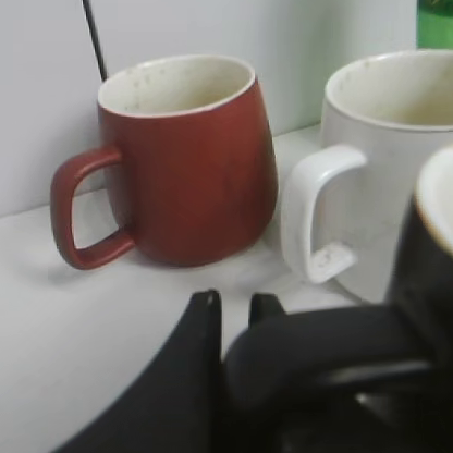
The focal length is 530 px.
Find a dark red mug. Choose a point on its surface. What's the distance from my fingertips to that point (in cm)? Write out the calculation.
Where the fingertips would meet: at (234, 346), depth ≈ 12.0 cm
Dark red mug: at (186, 149), depth ≈ 23.4 cm
Forward = object depth − fingertip depth = 23.4 − 12.0 = 11.4 cm
Right of the fingertips ≈ -1.8 cm
Down from the fingertips ≈ -5.2 cm
Distance = √(forward² + right² + down²) = √(11.4² + (-1.8)² + (-5.2)²) = 12.7 cm
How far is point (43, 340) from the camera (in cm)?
24.1
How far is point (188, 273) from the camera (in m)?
0.268
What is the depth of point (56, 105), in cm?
32.0
